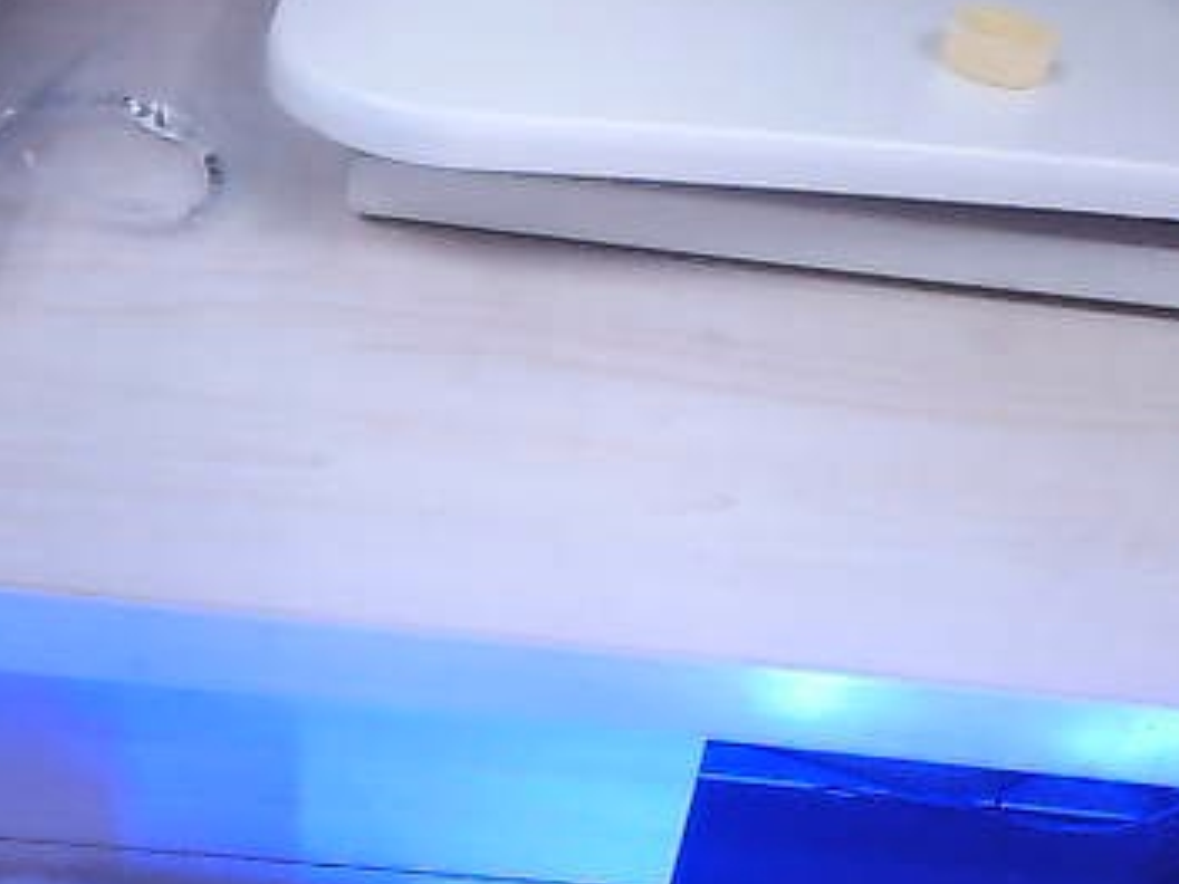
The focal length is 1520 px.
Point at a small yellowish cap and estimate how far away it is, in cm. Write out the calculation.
Pixel: (993, 41)
Edge pixels: (942, 35), (1054, 58)
Span in the image = sqrt((1054 - 942)^2 + (58 - 35)^2) = 114 px
Actual span ≈ 3.4 cm
Depth = focal length * actual span / span in the image = 1520 * 3.4 / 114 = 45.3 cm
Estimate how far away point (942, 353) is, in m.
0.448
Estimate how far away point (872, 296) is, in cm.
46.7
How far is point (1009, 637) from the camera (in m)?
0.353
